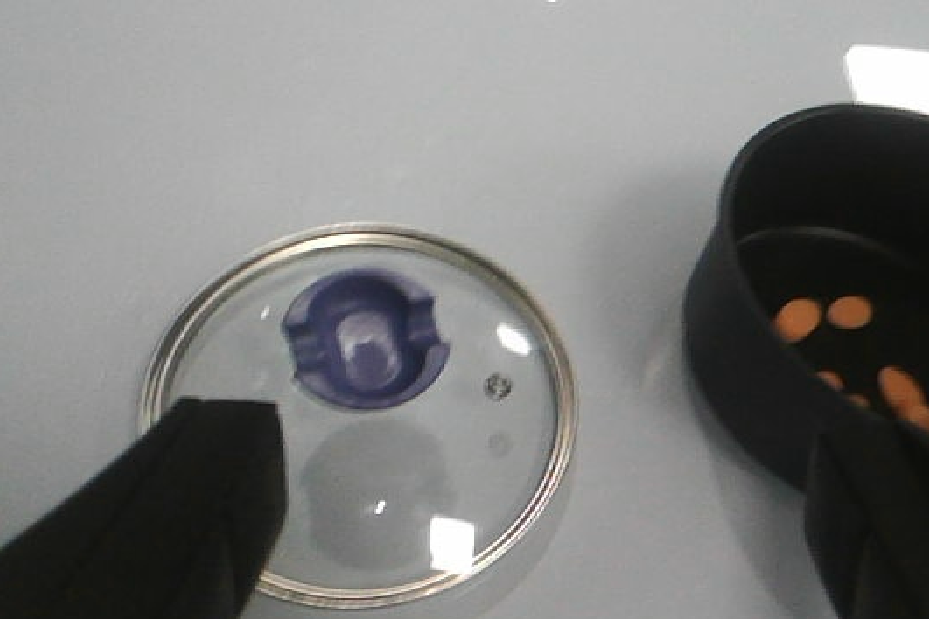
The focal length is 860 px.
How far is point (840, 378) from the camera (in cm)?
38.5
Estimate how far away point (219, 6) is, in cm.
45.9
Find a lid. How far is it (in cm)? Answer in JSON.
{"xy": [412, 369], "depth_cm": 30.9}
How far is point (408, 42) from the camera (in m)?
0.466
